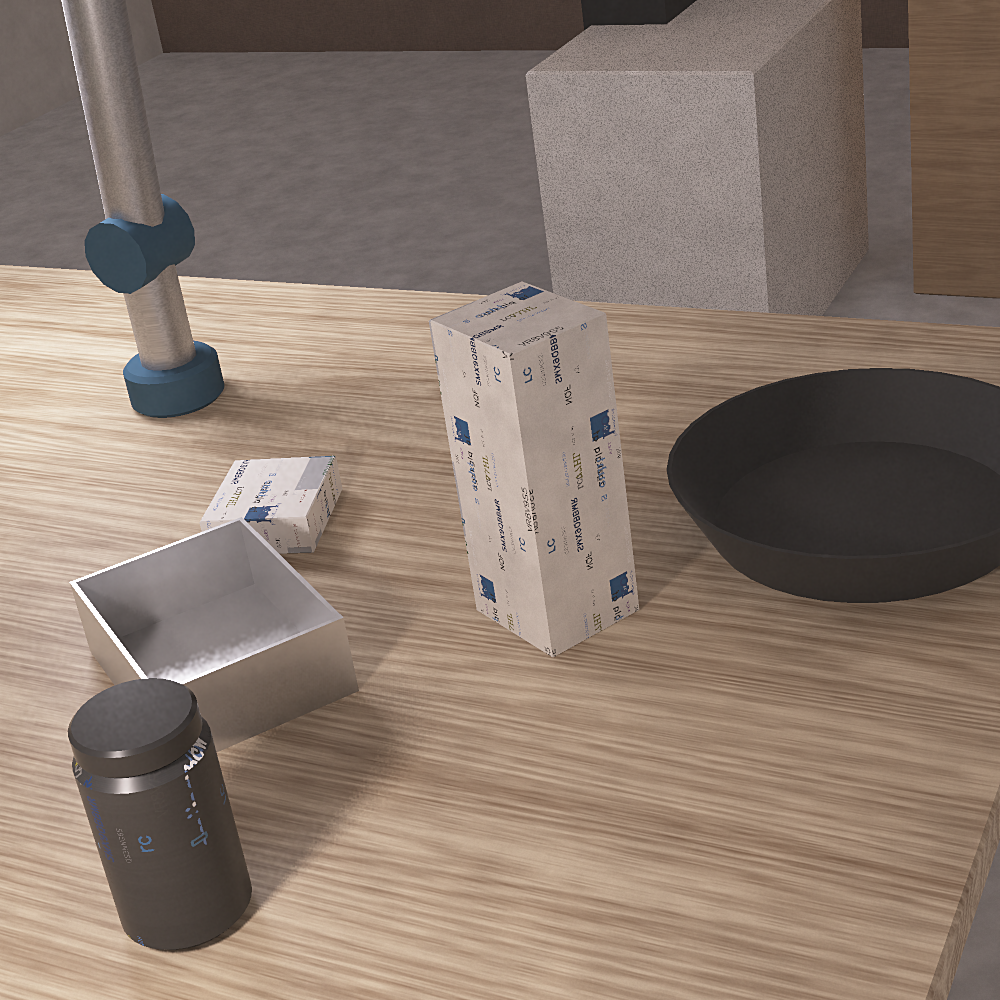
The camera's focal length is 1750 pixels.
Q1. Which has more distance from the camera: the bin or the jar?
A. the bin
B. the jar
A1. A.

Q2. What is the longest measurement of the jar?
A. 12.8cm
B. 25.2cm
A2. A.

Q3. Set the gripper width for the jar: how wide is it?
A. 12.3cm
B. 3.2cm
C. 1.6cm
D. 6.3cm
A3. D.

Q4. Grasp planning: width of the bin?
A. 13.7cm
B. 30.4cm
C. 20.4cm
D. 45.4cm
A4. A.

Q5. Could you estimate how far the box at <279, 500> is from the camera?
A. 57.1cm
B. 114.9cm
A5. B.

